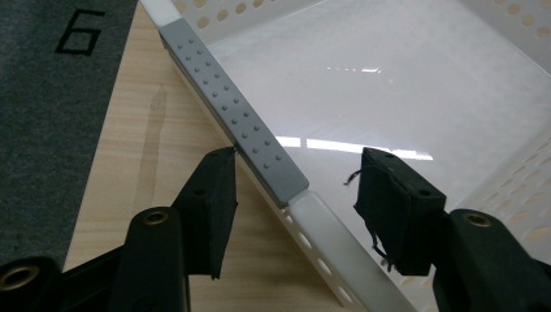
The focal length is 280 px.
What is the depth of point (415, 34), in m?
0.249
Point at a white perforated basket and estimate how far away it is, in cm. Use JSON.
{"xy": [412, 78], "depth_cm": 22.8}
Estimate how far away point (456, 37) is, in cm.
25.3
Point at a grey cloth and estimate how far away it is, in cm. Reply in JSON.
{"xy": [56, 85], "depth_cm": 100.1}
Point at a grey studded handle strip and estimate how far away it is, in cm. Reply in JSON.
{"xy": [278, 173], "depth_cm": 9.4}
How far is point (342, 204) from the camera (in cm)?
18.2
